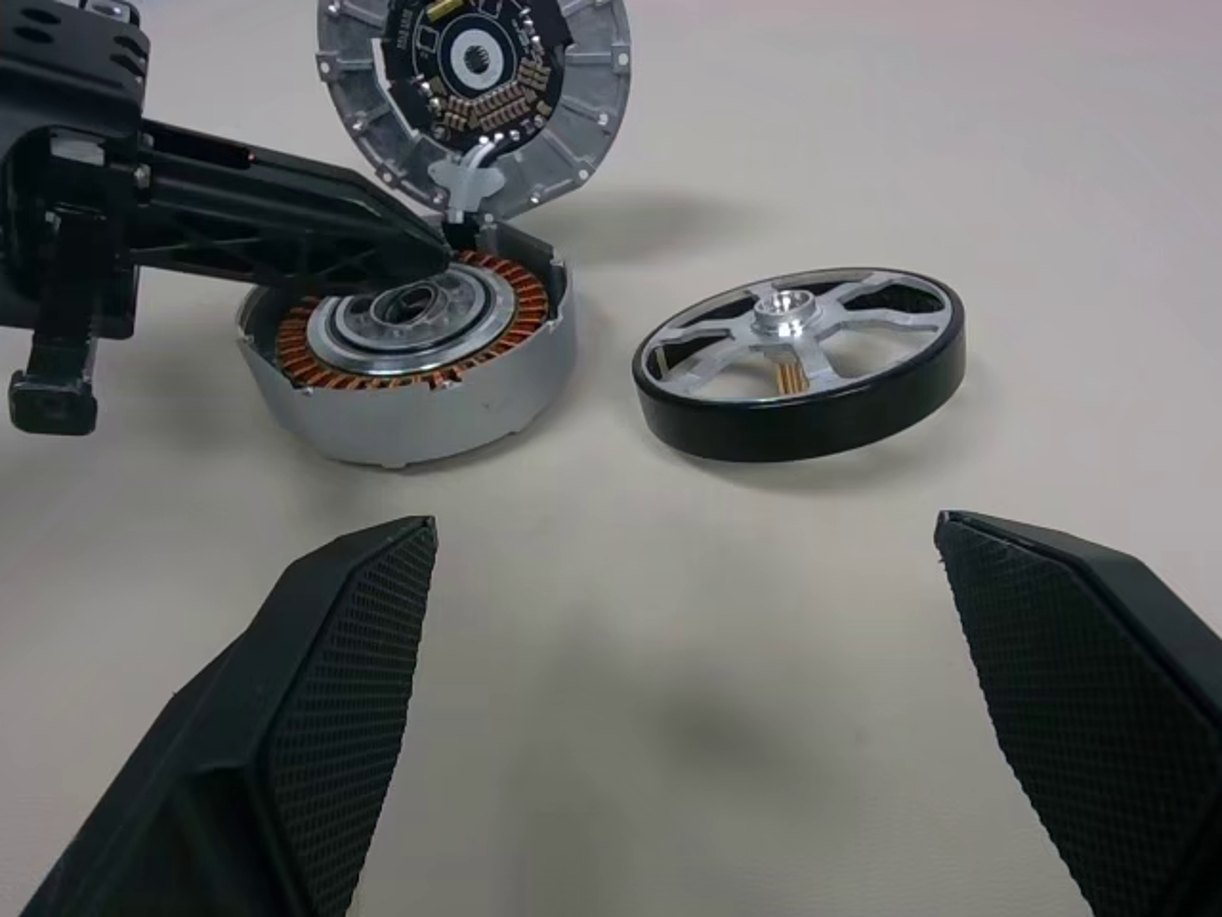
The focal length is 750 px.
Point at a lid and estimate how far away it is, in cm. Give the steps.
Position in the image: (482, 106)
Edges: (338, 110), (623, 110)
Size in the image = 623 - 338 = 285 px
Physical size ≈ 8.6 cm
Depth = focal length · physical size / size in the image = 750 · 8.6 / 285 = 22.6 cm
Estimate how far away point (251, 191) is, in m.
0.168
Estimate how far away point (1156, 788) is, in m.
0.063
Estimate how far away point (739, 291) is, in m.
0.222
